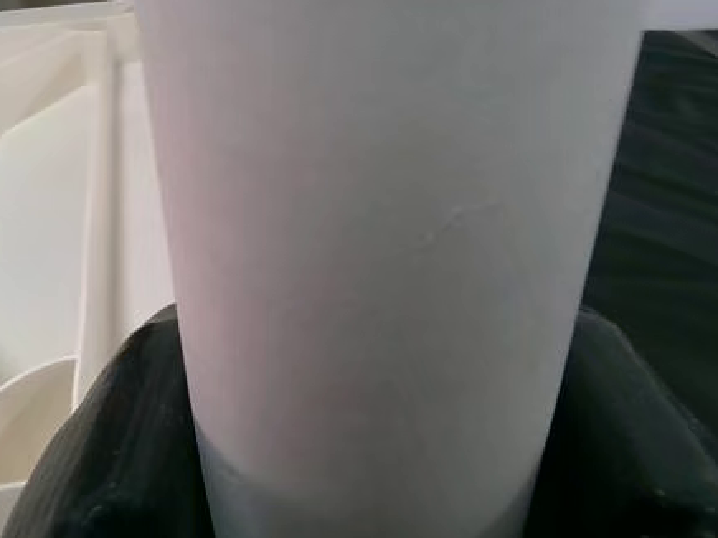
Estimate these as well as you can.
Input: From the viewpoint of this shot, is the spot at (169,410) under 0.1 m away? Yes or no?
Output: Yes
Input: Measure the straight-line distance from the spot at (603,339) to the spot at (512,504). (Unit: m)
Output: 0.020
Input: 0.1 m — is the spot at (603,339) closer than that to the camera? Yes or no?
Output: Yes
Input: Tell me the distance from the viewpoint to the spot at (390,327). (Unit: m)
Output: 0.054
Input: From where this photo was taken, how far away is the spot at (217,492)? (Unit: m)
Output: 0.063
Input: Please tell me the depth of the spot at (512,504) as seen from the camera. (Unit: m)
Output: 0.062
